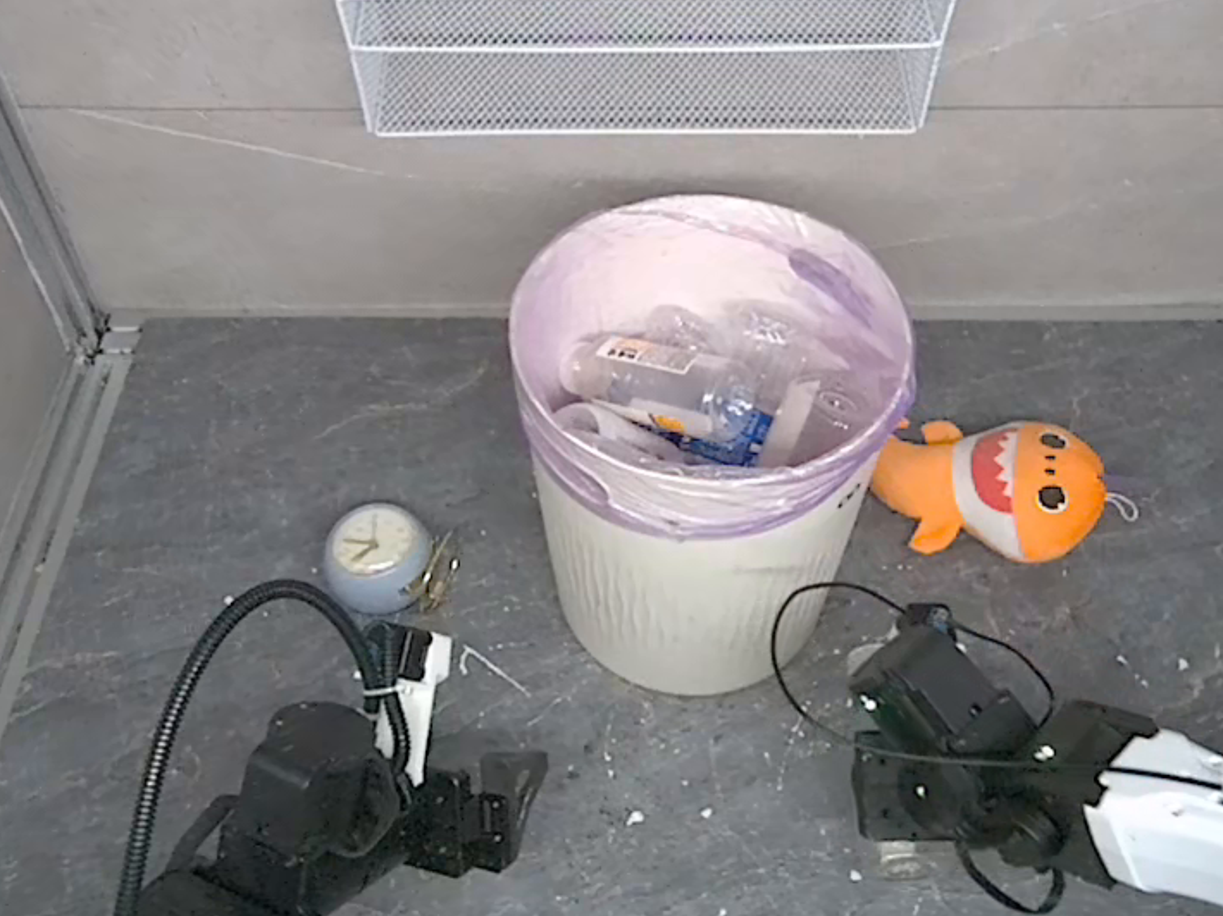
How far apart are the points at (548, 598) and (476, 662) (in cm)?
7.6
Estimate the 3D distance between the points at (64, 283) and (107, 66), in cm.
25.7
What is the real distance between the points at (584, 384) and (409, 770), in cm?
31.6
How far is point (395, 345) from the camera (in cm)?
121.0
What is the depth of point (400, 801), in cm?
73.3
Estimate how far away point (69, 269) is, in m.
1.194
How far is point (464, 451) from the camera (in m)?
1.125
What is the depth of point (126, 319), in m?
1.251
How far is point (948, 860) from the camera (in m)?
0.894
